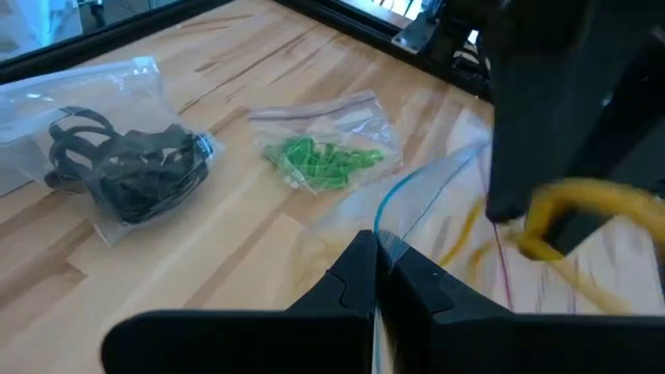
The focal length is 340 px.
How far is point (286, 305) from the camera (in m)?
0.277
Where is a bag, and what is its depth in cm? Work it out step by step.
Pixel: (96, 136)
Edges: (48, 74), (160, 215)
Apparent size = √((160 - 48)² + (215 - 74)²) = 180 px
Physical size ≈ 14.8 cm
Depth = focal length × physical size / apparent size = 340 × 14.8 / 180 = 28.0 cm
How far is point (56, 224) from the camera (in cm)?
27.8
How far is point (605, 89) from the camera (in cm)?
8.3
